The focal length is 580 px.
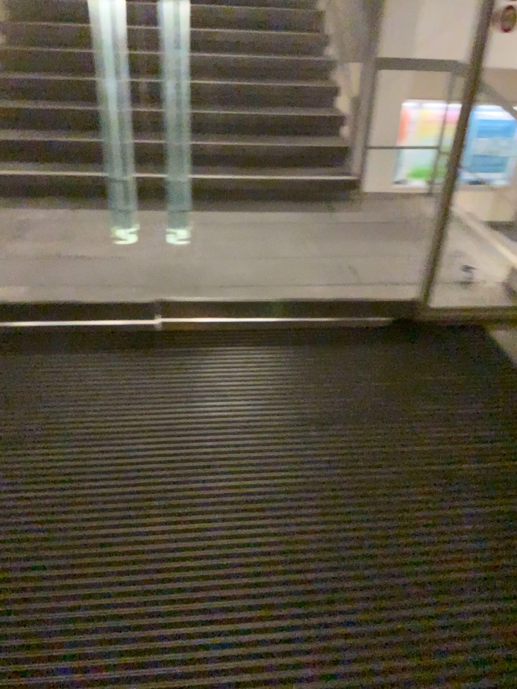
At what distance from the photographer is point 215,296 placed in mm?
2873

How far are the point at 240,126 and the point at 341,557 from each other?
368 centimetres

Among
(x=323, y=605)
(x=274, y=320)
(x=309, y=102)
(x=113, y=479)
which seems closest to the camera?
(x=323, y=605)

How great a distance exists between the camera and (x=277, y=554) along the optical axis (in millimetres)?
1625

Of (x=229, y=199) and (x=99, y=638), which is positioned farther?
(x=229, y=199)

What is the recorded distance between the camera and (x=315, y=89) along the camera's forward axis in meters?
4.73

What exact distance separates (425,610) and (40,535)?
107cm

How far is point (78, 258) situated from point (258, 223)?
1.22 meters

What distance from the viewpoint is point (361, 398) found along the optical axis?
7.41 feet

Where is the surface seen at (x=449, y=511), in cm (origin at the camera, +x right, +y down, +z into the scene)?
(59, 54, 178)

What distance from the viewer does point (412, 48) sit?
4.12m

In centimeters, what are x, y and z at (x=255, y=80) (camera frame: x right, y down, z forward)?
(-1, -208, 468)

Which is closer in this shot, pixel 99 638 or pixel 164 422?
pixel 99 638

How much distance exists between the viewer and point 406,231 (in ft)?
12.4

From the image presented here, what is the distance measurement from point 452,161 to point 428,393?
1.00 metres

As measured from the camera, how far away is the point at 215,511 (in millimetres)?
1747

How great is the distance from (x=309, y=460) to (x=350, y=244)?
6.35 ft

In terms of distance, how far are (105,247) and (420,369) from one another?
6.44 ft

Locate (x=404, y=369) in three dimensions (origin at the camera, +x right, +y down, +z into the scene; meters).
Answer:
(0.62, 0.13, 2.44)

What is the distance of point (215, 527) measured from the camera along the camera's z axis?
169cm

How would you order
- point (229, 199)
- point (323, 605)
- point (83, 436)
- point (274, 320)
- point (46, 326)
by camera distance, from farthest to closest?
point (229, 199) > point (274, 320) > point (46, 326) > point (83, 436) > point (323, 605)

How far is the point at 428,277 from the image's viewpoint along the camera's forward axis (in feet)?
8.84

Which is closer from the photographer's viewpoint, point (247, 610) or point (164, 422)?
point (247, 610)
